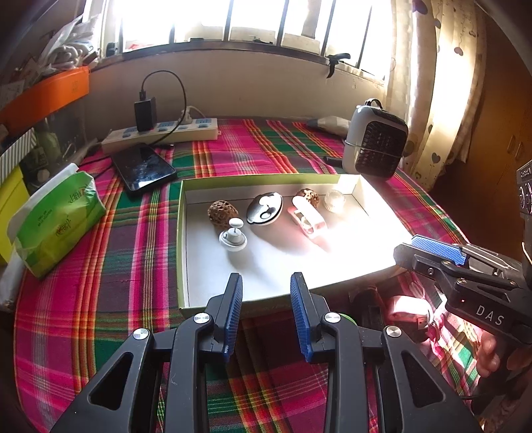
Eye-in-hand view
### How long is the pink clip seen at 311,221, as best you can tell in cm? Tell me briefly.
Looks like 4.9 centimeters.

### Grasp planning: width of the pink clip seen at 311,221 in cm? Tell me briefly.
The pink clip seen at 311,221: about 2.5 centimeters.

### I want to know how far the brown ball seen at 220,211 is from the camera. Give it in cm. Tell me briefly.
Its depth is about 19.3 centimeters.

